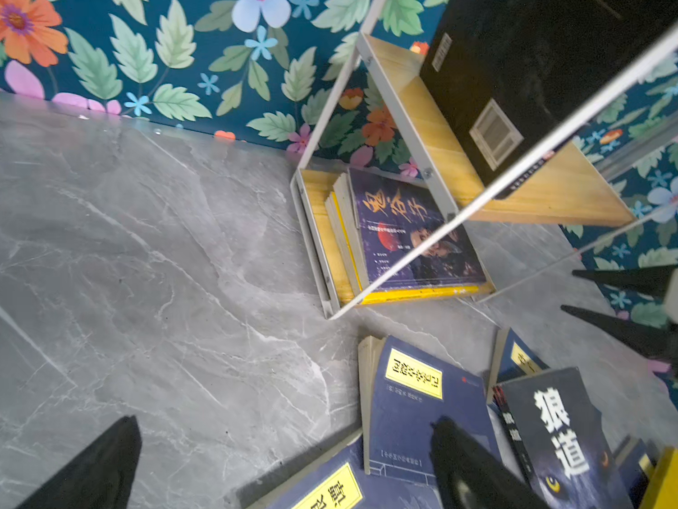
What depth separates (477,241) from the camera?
2.092ft

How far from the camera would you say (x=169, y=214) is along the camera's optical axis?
337mm

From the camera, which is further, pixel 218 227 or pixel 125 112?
pixel 125 112

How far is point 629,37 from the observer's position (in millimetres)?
175

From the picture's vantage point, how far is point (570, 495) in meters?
0.408

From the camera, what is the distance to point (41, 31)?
0.292m

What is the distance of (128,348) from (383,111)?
486 mm

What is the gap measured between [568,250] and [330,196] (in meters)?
0.671

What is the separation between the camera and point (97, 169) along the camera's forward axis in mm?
318

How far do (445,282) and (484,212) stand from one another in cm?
19.2

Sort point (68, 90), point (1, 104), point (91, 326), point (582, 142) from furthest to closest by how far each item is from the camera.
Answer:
point (582, 142)
point (68, 90)
point (1, 104)
point (91, 326)

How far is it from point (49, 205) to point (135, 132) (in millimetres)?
145

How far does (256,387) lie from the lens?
29.4 cm

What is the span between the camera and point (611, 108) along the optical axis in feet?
2.233

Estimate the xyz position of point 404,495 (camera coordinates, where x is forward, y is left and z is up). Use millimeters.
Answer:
(312, -63, -226)

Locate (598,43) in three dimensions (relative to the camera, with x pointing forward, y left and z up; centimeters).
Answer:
(18.5, -13.1, 10.2)

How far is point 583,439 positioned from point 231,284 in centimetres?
49.8

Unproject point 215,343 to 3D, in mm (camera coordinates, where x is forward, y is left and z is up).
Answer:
(294, 129, -86)

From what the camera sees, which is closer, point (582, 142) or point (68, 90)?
point (68, 90)

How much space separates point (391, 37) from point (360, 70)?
0.051 meters

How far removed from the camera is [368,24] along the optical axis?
304mm

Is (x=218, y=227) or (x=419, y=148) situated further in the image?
(x=218, y=227)

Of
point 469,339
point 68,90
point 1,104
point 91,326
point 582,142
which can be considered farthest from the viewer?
point 582,142
